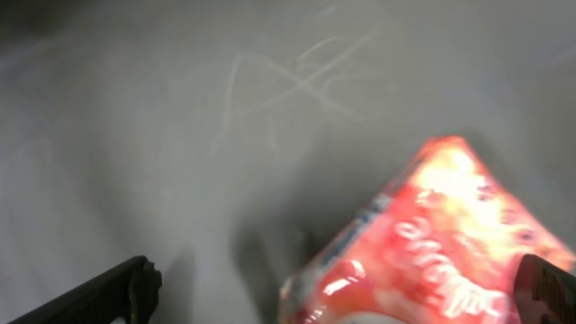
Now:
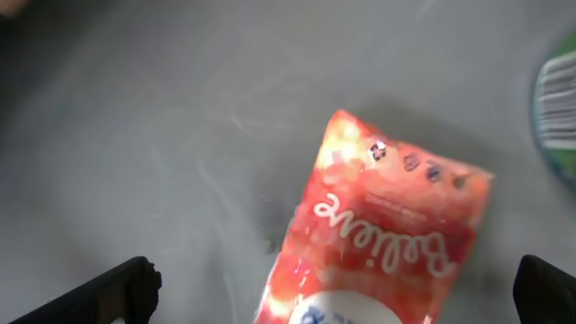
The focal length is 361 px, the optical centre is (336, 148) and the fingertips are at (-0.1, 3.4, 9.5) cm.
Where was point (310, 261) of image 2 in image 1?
[373, 277]
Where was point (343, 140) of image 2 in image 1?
[450, 168]
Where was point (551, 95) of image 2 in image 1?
out of view
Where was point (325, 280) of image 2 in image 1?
[383, 302]
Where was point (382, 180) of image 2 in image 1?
[475, 223]
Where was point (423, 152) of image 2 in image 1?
[525, 212]
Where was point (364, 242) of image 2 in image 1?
[434, 278]
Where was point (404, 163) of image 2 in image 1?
[501, 215]
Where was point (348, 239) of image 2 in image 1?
[420, 269]
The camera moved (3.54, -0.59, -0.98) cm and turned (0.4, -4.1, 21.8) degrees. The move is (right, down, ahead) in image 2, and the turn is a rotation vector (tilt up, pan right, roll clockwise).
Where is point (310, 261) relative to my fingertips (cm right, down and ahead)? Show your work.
Same point in image 1: (373, 277)
Lens distortion: small
Corrected for the turn = (373, 277) rotated by (-0.4, 4.1, -21.8) degrees = (446, 253)
Disparity in x = 446 - 310 = 136 px
Pixels from centre = 446 - 336 = 110 px
Depth = (focal length × move right - pixels from centre × move ahead) / disparity = (361 × 3.54 - 110 × (-0.98)) / 136 = (1277.94 - (-107.8)) / 136 = 1385.74 / 136 = 10.2 cm
Right of the camera = (x - centre x) × depth / focal length = (310 - 336) × 10.2 / 361 = -0.7 cm
Down from the camera = (y - centre y) × depth / focal length = (261 - 148) × 10.2 / 361 = 3.2 cm
Offset = (right, down, depth) - fingertips = (-0.7, 3.2, 10.2) - (-0.1, 3.4, 9.5) = (-0.6, -0.2, 0.7) cm
Between the fingers? maybe
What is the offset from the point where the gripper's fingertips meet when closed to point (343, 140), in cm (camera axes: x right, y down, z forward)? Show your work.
Same point in image 1: (450, 168)
Lens distortion: small
Corrected for the turn = (450, 168) rotated by (-0.4, 4.1, -21.8) degrees = (478, 121)
Disparity in x = 478 - 343 = 135 px
Pixels from centre = 478 - 336 = 142 px
Depth = (focal length × move right - pixels from centre × move ahead) / disparity = (361 × 3.54 - 142 × (-0.98)) / 135 = (1277.94 - (-139.16)) / 135 = 1417.1 / 135 = 10.5 cm
Right of the camera = (x - centre x) × depth / focal length = (343 - 336) × 10.5 / 361 = 0.2 cm
Down from the camera = (y - centre y) × depth / focal length = (140 - 148) × 10.5 / 361 = -0.2 cm
Offset = (right, down, depth) - fingertips = (0.2, -0.2, 10.5) - (-0.1, 3.4, 9.5) = (0.3, -3.6, 1.0) cm
Between the fingers? no
